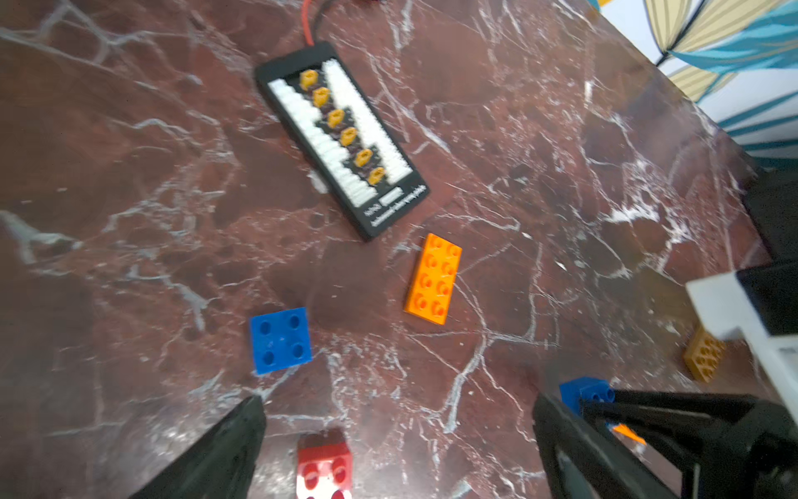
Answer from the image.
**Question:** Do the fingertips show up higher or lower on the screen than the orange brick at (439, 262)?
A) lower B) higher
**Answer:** A) lower

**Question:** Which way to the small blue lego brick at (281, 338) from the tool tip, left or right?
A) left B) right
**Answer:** A) left

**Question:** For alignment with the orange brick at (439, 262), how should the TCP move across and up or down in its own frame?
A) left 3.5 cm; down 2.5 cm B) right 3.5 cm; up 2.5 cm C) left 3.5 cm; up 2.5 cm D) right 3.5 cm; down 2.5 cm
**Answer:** D) right 3.5 cm; down 2.5 cm

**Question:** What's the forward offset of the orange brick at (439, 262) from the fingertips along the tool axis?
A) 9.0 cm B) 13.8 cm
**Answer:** B) 13.8 cm

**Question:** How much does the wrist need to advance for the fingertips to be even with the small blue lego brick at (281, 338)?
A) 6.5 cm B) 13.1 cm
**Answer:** A) 6.5 cm

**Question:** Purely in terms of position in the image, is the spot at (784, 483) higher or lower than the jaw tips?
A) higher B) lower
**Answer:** B) lower

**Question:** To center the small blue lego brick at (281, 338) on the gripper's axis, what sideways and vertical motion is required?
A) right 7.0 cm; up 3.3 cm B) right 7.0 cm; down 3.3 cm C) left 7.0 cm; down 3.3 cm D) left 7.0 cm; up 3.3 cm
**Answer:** C) left 7.0 cm; down 3.3 cm

